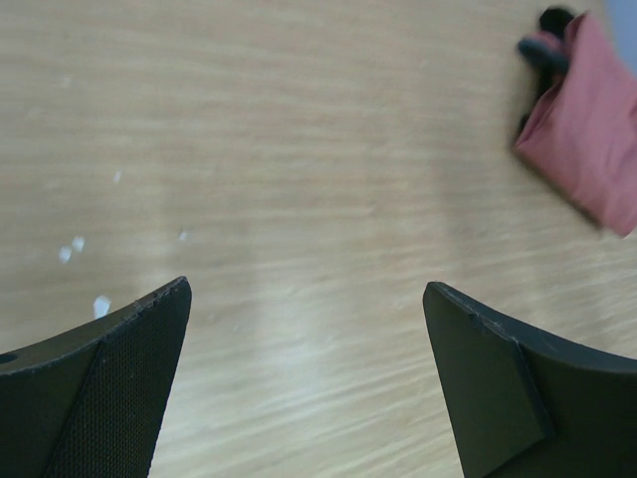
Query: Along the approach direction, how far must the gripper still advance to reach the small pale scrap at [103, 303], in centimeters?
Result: Approximately 5 cm.
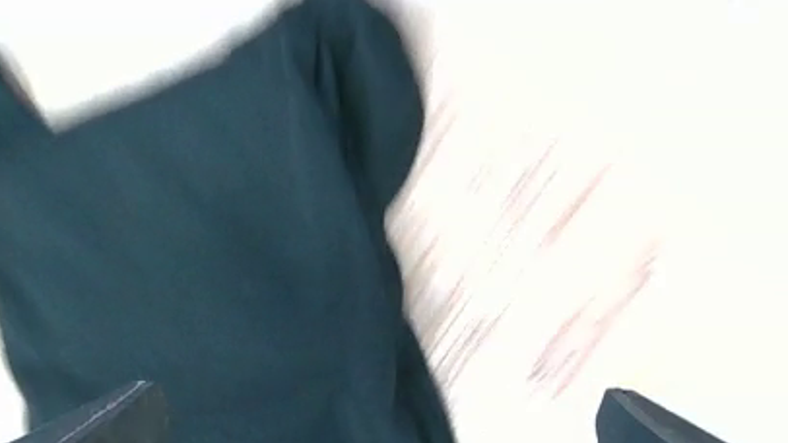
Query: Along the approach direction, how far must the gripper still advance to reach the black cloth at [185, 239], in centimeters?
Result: Approximately 10 cm.
